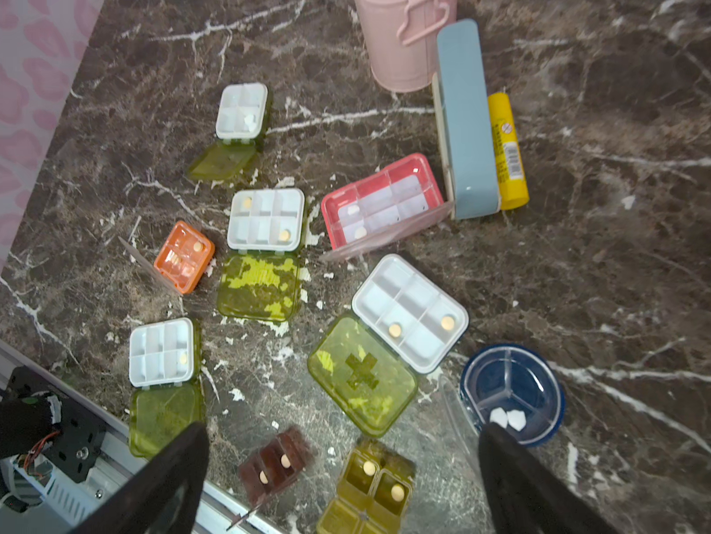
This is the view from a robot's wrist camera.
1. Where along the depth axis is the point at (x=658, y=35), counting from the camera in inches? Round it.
11 in
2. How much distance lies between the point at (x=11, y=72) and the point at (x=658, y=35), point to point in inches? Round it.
35 in
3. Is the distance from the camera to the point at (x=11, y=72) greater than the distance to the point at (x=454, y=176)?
yes
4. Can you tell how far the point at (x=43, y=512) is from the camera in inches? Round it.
14 in
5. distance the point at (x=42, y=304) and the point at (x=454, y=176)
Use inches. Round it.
24 in
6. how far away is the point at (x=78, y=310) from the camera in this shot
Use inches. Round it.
16 in
